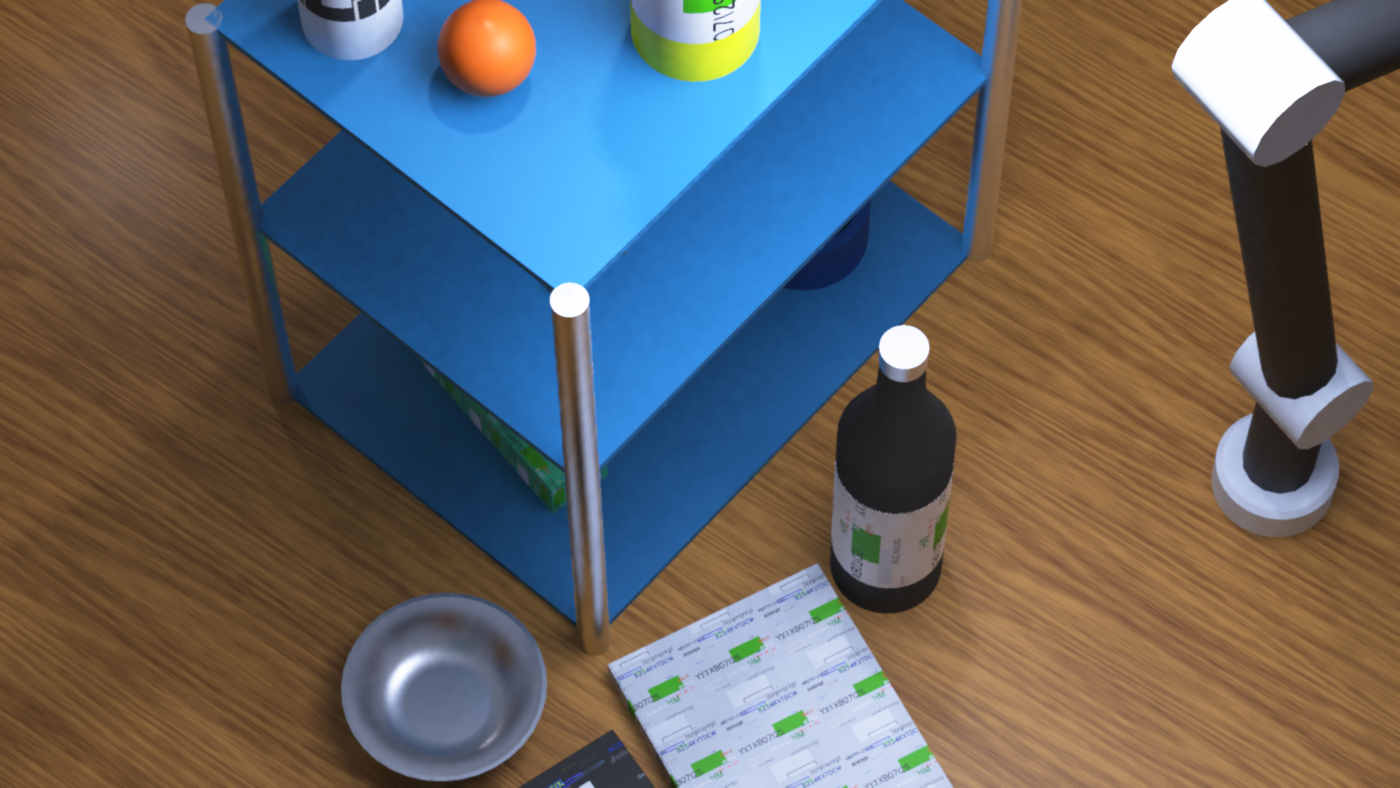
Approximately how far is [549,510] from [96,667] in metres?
0.322

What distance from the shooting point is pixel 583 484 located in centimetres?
233.9

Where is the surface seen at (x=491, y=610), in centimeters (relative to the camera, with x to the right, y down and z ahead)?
(-13.9, 14.4, 254.4)

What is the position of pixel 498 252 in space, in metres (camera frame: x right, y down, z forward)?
(-0.129, -0.090, 2.439)

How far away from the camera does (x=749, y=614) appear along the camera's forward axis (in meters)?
2.555

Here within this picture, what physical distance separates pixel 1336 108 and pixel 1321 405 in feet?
1.372

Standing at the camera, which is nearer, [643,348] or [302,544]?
[643,348]

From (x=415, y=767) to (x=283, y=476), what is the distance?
0.245 meters

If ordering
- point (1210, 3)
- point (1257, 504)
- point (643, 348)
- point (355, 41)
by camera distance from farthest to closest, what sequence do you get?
point (1210, 3)
point (1257, 504)
point (643, 348)
point (355, 41)

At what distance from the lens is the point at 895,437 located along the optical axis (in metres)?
2.386

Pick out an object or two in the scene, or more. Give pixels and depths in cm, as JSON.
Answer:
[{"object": "bowl", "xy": [444, 686], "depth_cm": 254.7}, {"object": "ball", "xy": [486, 48], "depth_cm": 218.0}]

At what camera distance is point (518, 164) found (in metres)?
2.203

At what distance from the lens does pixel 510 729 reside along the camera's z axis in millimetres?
2523

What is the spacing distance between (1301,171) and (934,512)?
0.429 metres

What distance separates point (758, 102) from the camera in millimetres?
2223

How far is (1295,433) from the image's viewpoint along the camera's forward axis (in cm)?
246.1

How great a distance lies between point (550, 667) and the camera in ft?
8.390

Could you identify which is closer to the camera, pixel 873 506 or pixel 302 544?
pixel 873 506
